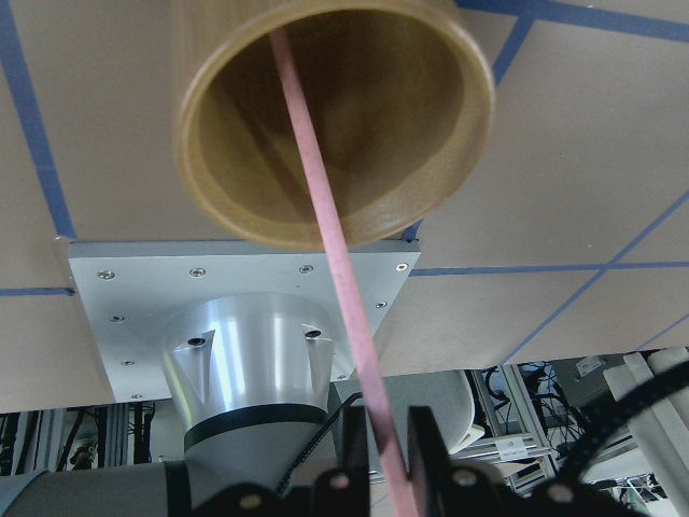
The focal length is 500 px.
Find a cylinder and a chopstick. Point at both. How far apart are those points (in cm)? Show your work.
Cylinder: at (431, 162), depth ≈ 14.9 cm
Chopstick: at (336, 251), depth ≈ 15.1 cm
Difference across the image ≈ 3.9 cm
Depth difference = 15.1 − 14.9 = 0.2 cm
Distance = √(difference across the image² + depth difference²) = √(3.9² + 0.2²) = 3.9 cm
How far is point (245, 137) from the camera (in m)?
0.163
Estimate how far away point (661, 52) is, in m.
0.286
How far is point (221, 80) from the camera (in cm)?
16.0
